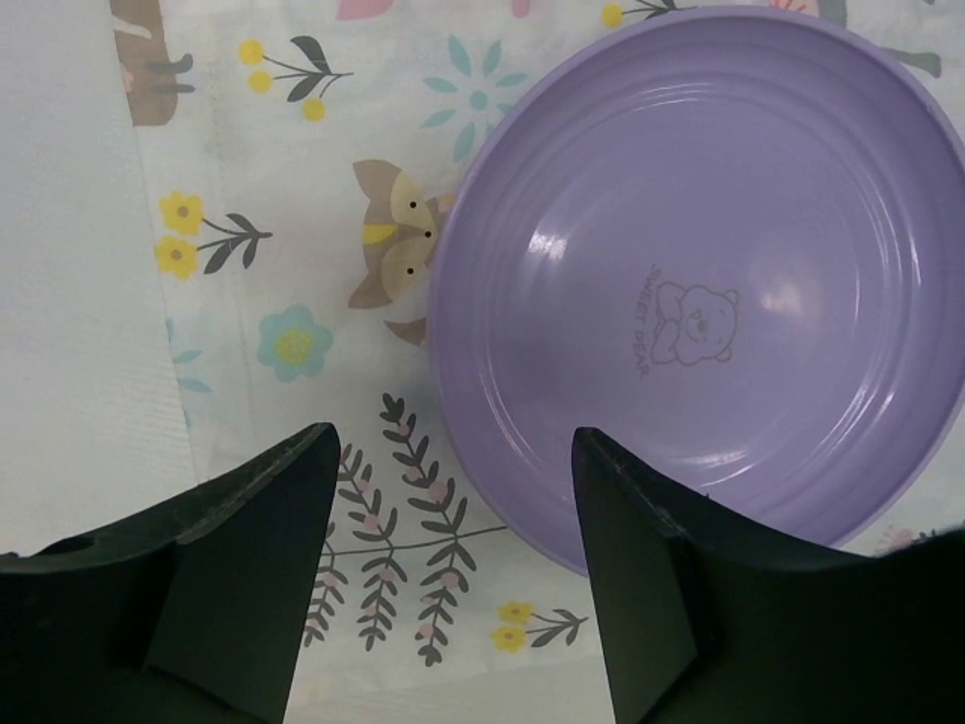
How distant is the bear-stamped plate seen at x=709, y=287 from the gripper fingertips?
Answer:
approx 123 millimeters
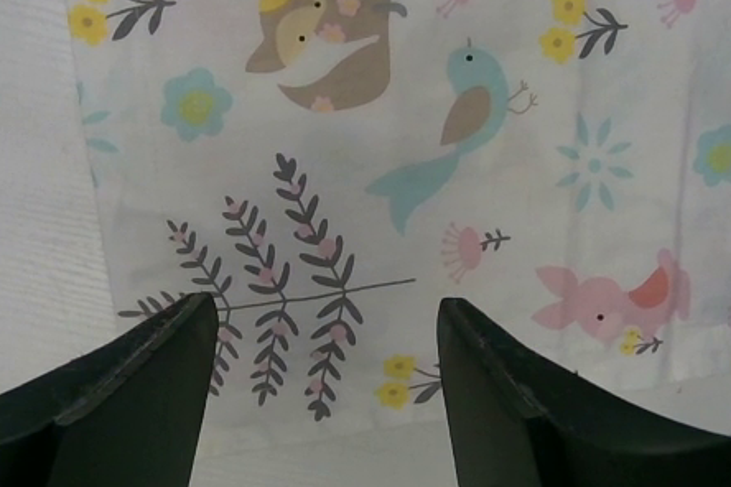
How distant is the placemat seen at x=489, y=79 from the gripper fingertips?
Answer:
approx 147 millimeters
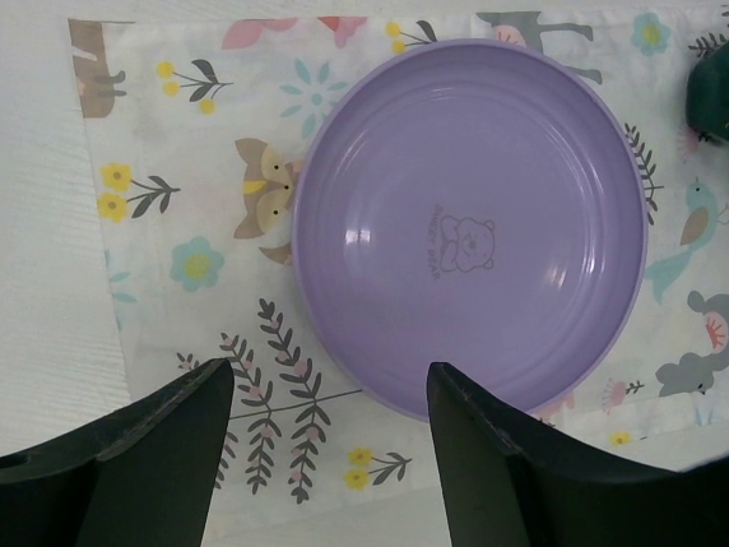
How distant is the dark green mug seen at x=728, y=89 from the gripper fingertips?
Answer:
approx 278 millimeters
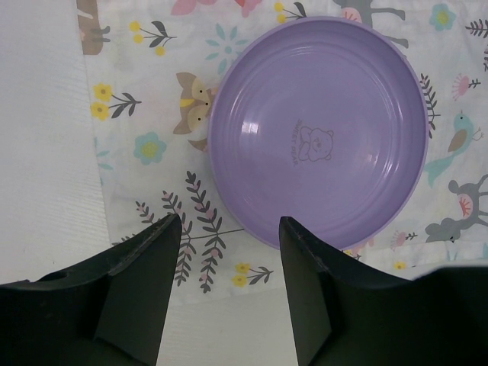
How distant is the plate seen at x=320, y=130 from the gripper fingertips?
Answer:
approx 158 millimeters
